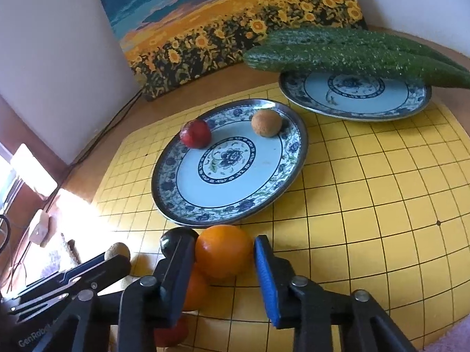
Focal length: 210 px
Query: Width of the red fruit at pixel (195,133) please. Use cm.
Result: 3.0 centimeters
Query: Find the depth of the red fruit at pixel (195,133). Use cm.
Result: 19.8 centimeters
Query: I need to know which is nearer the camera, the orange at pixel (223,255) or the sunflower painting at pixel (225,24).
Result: the orange
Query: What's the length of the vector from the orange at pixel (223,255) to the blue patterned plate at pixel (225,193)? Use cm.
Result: 6.5 centimeters
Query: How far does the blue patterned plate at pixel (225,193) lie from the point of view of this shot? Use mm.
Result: 167 millimeters
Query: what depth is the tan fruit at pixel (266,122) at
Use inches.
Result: 6.6 inches
